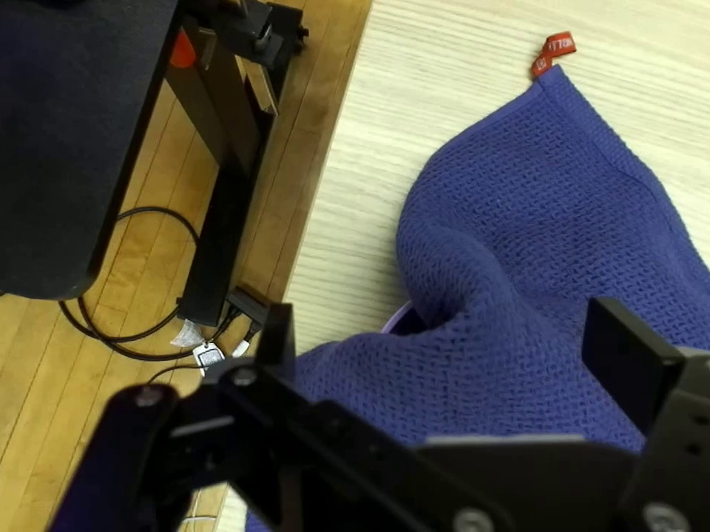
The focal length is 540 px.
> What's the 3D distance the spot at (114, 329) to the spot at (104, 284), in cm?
Roughly 8.8 centimetres.
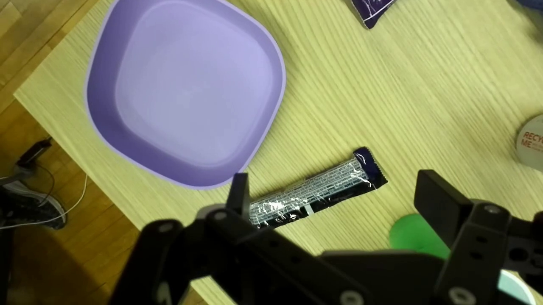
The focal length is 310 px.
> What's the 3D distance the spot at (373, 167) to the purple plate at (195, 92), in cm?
Roughly 20.1 centimetres.
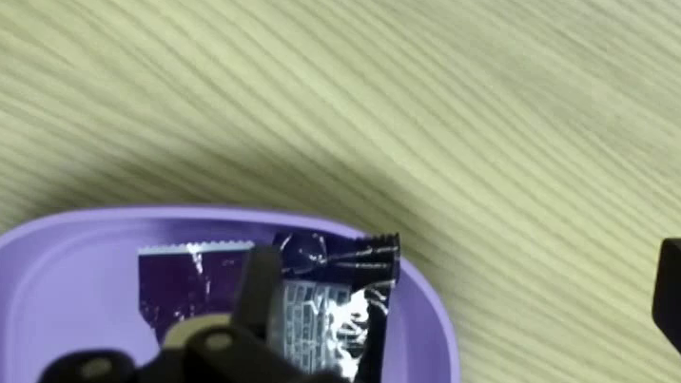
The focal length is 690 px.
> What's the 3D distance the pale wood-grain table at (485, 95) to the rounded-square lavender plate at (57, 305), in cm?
Roughly 17.6 centimetres.
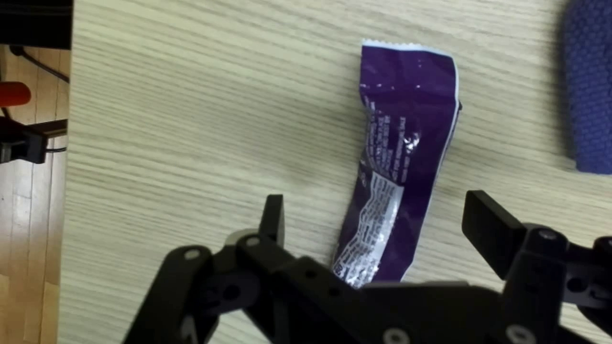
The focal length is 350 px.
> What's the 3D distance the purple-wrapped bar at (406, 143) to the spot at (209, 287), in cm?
Roughly 9.1 centimetres.
